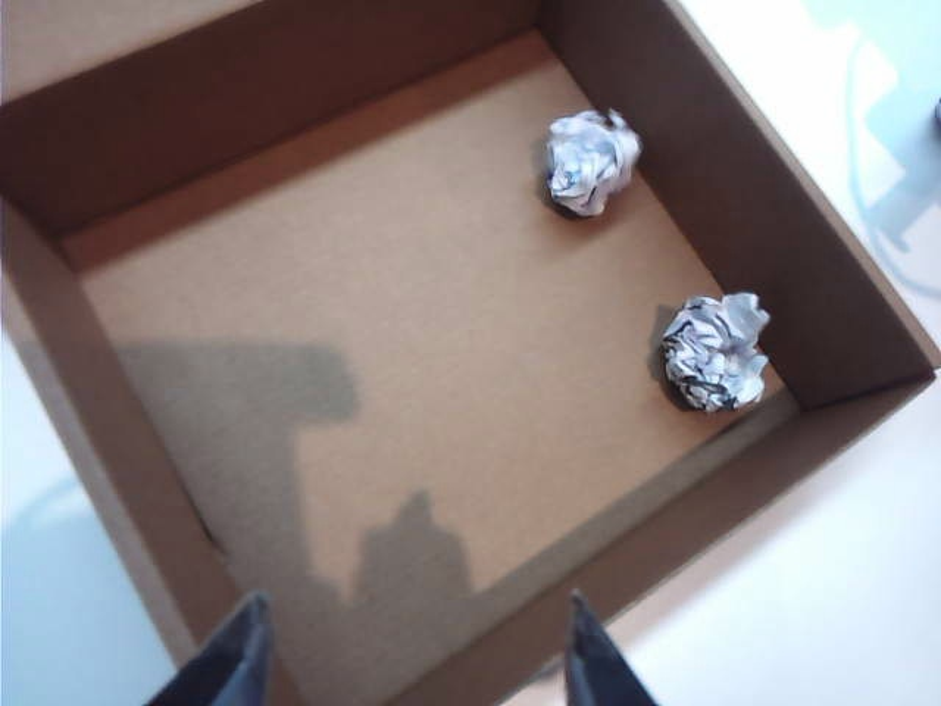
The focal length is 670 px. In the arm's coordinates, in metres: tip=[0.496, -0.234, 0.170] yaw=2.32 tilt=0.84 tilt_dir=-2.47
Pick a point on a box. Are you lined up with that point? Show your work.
Box: at (90, 368)
Going straight down, the gripper lands at: (413, 598)
Offset right in the image ≈ -0.092 m
Offset up in the image ≈ 0.058 m
Image right, in the arm's axes = (cos(yaw), sin(yaw)) = (cos(2.32), sin(2.32)) = (-0.681, 0.732)
Image up, in the arm's axes = (-sin(yaw), cos(yaw)) = (-0.732, -0.681)
Move = offset right × image right + offset up × image up = -0.092 × (-0.681, 0.732) + 0.058 × (-0.732, -0.681) = (0.020, -0.107) m
Goal = tip + move = (0.496, -0.234) + (0.020, -0.107) = (0.516, -0.341) m
Distance to move = √(0.020² + (-0.107)²) = 0.109 m
Lined up (within 0.02 m)? 0.109 ≥ 0.02, so no
